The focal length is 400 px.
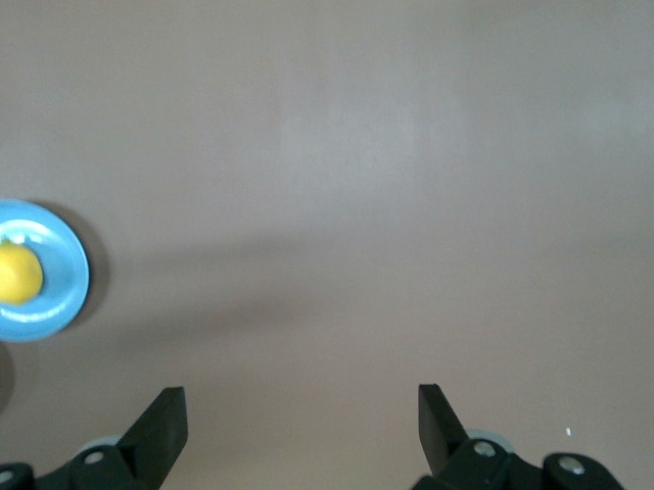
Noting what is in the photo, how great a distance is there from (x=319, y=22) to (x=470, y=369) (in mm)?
580

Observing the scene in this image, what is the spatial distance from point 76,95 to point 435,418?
62.8cm

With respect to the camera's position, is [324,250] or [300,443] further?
[300,443]

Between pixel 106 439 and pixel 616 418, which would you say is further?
pixel 616 418

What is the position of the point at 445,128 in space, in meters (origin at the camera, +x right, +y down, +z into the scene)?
(0.173, -0.178, 0.589)

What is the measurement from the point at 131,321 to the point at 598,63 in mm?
806

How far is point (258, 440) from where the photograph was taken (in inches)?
24.93

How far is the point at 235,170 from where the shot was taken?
57.4 centimetres

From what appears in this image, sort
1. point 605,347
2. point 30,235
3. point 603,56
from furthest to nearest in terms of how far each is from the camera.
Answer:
point 605,347 → point 603,56 → point 30,235

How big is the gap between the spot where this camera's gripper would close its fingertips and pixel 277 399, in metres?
0.503

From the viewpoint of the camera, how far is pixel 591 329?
0.653 metres

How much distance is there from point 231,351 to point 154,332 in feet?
0.389

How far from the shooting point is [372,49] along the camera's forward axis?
56.6cm

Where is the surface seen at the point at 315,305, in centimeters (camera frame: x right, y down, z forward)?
(-2.2, 9.1, 61.0)

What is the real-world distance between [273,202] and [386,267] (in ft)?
0.652

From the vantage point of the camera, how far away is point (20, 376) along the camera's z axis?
0.589 metres

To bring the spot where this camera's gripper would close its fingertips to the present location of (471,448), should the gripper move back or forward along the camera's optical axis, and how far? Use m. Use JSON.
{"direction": "back", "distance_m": 0.058}

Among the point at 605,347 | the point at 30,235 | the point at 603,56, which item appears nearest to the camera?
the point at 30,235

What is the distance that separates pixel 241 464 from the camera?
2.089ft

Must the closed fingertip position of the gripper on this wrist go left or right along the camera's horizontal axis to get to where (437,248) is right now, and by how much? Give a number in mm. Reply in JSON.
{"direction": "right", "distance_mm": 179}

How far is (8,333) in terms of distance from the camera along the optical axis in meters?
0.557

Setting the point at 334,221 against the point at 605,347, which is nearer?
the point at 334,221

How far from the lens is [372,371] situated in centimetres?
63.2

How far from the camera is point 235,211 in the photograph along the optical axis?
1.909 ft

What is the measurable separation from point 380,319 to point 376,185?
0.208 meters

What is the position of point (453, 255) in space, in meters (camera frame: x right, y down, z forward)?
(0.193, 0.014, 0.617)

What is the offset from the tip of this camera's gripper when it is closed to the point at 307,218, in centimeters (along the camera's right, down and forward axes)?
(-2.3, -10.1, 42.8)
